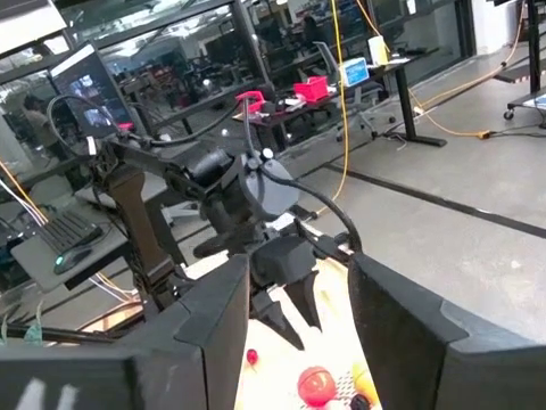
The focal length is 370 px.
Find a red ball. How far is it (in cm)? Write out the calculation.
Position in the image: (315, 387)
Opposite edges: (298, 386), (334, 386)
Size in pixels = 334 - 298 = 36 px
Physical size ≈ 5.1 cm
Distance from the camera = focal length * physical size / size in pixels = 370 * 5.1 / 36 = 52.4 cm
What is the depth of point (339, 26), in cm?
384.7
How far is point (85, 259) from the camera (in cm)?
115.4
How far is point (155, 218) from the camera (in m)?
1.26
